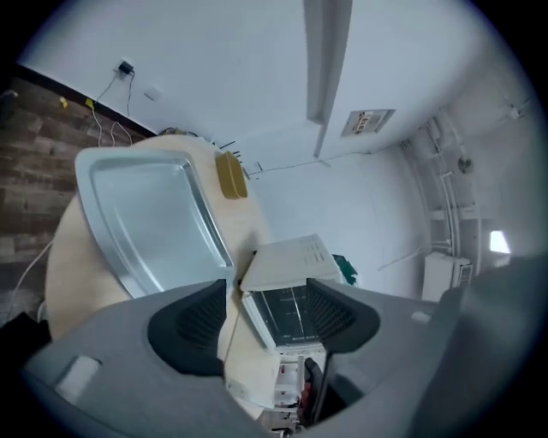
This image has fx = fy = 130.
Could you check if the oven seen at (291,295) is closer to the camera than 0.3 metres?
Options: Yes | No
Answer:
No
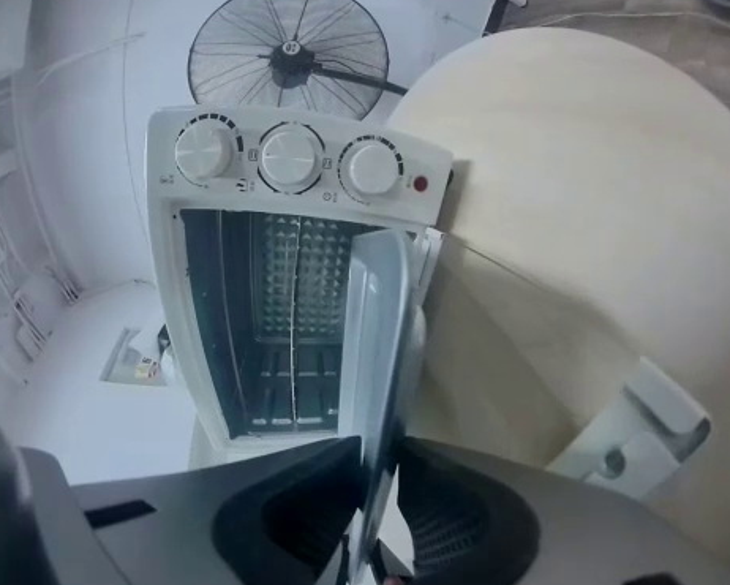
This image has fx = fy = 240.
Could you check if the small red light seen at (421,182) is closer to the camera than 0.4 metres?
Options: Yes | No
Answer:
Yes
